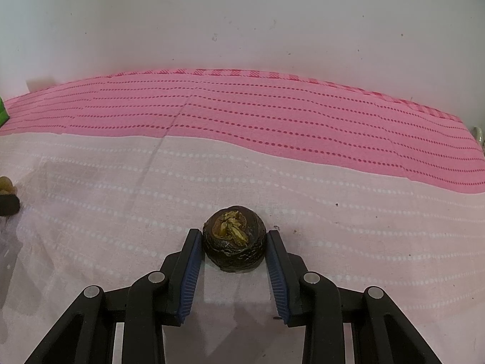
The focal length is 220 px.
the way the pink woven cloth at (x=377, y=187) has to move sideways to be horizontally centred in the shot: left.
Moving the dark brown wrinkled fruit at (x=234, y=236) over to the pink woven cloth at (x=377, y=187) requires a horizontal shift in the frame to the right.
